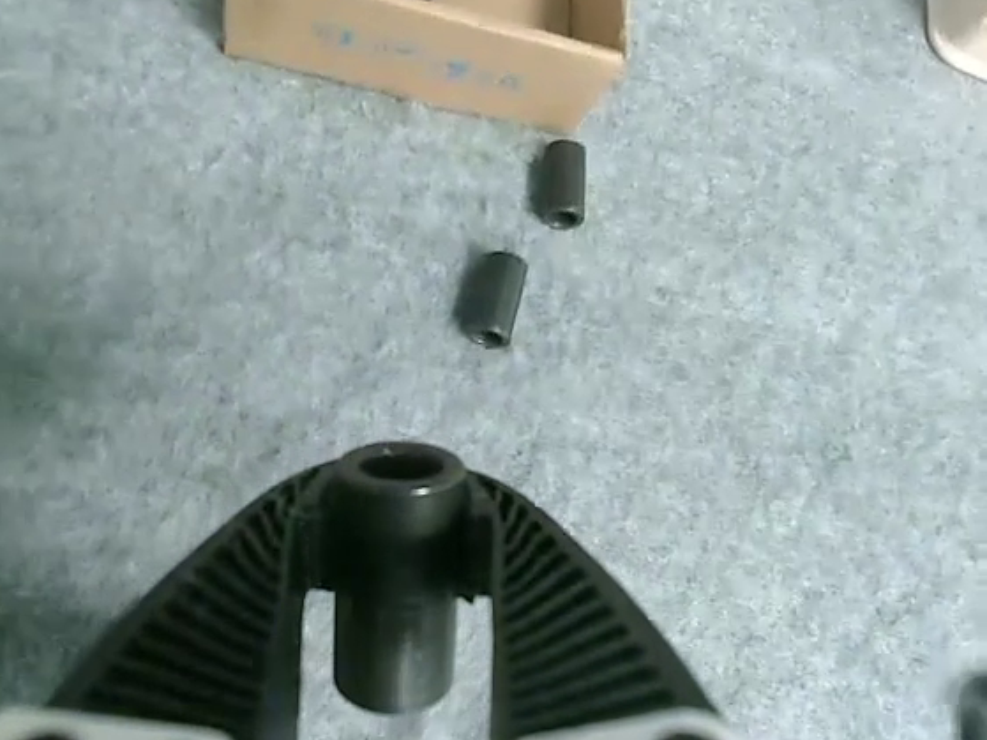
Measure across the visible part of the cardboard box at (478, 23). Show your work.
Physical size ≈ 15.7 cm
Edge pixels: (223, 23), (627, 23)
Size in pixels = 627 − 223 = 404 px
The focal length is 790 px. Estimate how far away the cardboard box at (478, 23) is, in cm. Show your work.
Depth = focal length × physical size / size in pixels = 790 × 15.7 / 404 = 30.7 cm
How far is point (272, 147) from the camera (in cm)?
31.0
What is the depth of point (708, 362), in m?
0.328
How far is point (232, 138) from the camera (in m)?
0.306
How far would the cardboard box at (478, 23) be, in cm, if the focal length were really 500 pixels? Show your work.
Depth = focal length × physical size / size in pixels = 500 × 15.7 / 404 = 19.4 cm
